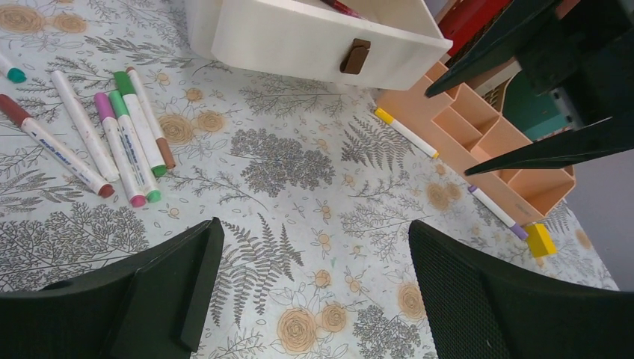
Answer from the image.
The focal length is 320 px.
Question: If the pink marker at column 133, row 186 were knocked directly away from the yellow-capped marker at column 379, row 112, would it slide toward the left or right edge of the picture?
Answer: Left.

Question: If you push the pink marker at column 133, row 186 sideways from its right side, as seen from the camera, does it move toward the gripper or away from the gripper?
Answer: Away from the gripper.

